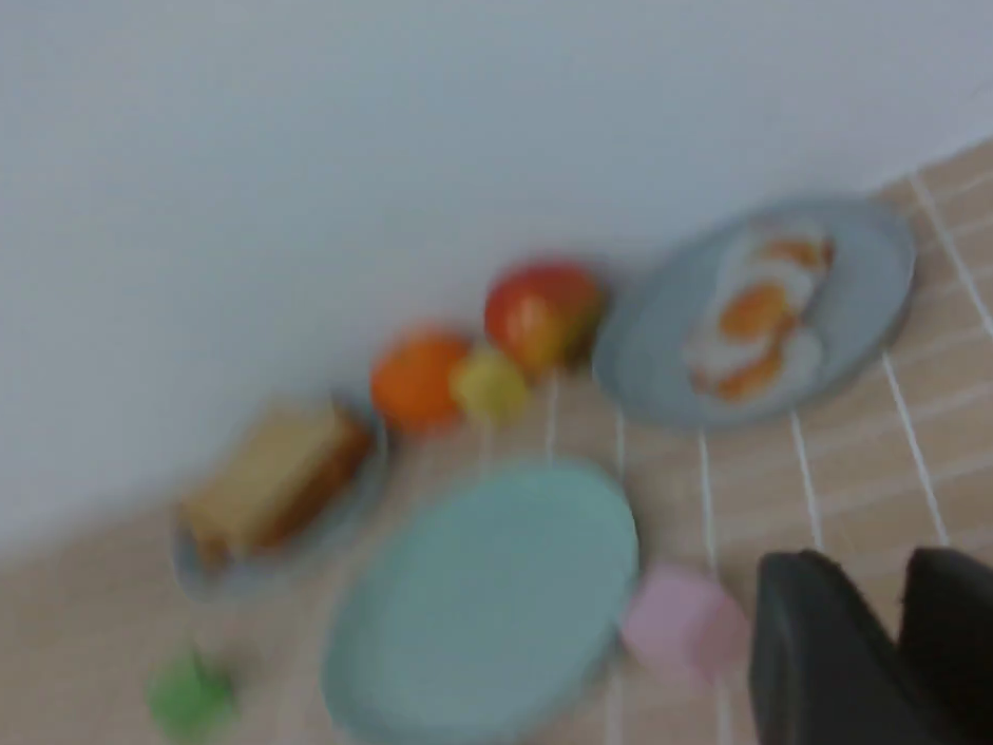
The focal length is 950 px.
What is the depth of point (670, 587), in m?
0.401
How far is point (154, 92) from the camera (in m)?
0.567
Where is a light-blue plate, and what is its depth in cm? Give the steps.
Location: (856, 310)
Edges: (605, 391), (913, 240)
Apparent span = sqrt((913 - 605)**2 + (391 - 240)**2) = 343 px
Actual span ~ 18.2 cm
Distance = focal length * actual span / apparent span = 950 * 18.2 / 343 = 50.4 cm
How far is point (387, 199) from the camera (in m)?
0.614
